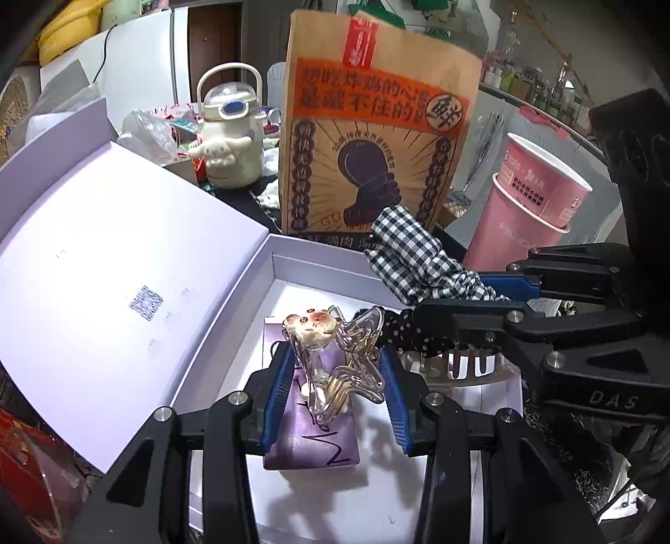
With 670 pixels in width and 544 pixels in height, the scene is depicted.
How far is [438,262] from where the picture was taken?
11.2 centimetres

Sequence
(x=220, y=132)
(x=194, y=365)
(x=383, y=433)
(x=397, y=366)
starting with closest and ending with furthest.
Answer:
(x=397, y=366), (x=194, y=365), (x=383, y=433), (x=220, y=132)

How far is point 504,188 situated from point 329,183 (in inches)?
5.68

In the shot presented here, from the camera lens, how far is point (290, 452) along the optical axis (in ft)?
0.356

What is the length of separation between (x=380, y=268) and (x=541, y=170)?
14.2cm

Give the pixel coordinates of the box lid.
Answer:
(105, 260)

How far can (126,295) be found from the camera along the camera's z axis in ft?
0.412

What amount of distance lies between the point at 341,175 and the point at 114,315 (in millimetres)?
194

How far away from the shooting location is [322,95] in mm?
140

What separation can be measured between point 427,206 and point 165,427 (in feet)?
0.799

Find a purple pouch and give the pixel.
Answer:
(310,444)

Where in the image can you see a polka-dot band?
(402, 335)

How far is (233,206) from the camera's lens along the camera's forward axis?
0.331m

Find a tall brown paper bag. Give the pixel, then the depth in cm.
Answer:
(377, 147), 17.7 cm

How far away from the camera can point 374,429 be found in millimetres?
167

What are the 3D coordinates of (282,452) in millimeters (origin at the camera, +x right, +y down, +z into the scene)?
(-26, 86, 108)

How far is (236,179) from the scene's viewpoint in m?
0.335

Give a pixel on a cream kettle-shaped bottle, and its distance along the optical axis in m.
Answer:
(230, 138), 0.282 m

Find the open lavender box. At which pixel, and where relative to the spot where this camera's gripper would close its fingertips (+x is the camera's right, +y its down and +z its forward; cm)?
[327,268], offset (-0.6, -4.8, 9.4)

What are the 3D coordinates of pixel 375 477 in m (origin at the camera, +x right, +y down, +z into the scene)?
(0.029, 0.138, 0.143)

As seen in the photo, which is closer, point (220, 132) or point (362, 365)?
point (362, 365)

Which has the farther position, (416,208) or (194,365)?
(416,208)

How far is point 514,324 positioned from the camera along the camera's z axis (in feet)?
0.253
